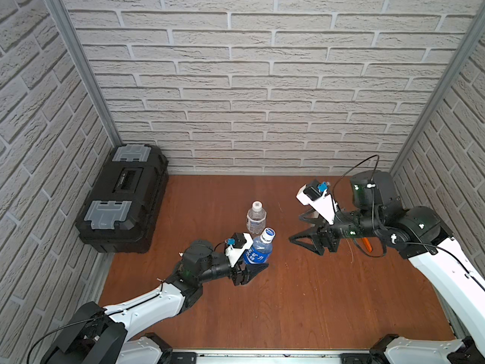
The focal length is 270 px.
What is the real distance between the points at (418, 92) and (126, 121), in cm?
108.3
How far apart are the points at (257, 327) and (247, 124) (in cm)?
73.1
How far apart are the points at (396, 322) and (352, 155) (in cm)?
67.1
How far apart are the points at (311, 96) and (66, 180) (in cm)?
85.7
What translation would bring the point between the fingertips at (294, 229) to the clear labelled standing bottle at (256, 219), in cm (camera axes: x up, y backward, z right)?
0.7, -23.1, -8.2
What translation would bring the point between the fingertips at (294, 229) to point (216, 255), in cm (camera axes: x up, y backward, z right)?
-5.9, 0.4, -18.4
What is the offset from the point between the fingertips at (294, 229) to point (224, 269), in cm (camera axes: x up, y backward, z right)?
-11.1, -6.4, -17.0
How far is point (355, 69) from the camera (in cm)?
91.0
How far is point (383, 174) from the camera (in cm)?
47.6
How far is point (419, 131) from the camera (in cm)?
105.2
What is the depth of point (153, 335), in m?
0.69
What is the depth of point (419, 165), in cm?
108.0
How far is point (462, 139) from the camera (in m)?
0.86
